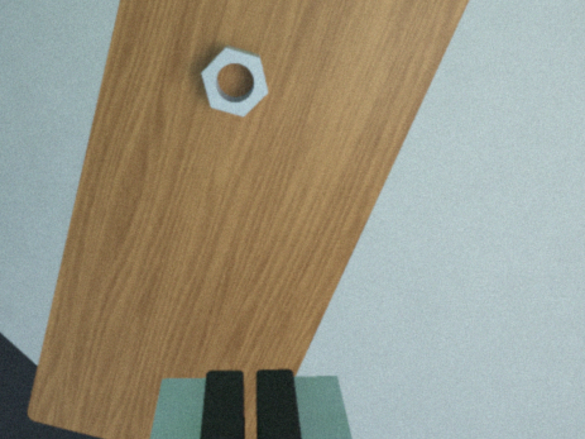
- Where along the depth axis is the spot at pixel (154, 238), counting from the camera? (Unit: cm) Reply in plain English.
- The spot at pixel (154, 238) sits about 42.1 cm away.
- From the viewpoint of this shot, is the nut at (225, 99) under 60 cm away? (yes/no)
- Yes
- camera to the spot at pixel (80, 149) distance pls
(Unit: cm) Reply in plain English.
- That's 39.1 cm.
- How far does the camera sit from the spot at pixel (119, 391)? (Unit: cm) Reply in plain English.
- Roughly 47.3 cm from the viewpoint.
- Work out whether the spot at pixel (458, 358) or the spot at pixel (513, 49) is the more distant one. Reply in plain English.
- The spot at pixel (458, 358).
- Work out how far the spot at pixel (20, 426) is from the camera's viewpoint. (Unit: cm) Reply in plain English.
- 147.6 cm.
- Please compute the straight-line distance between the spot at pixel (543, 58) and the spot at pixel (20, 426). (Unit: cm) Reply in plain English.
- 157.6 cm
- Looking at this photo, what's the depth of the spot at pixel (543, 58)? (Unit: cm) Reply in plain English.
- Somewhere near 39.1 cm.
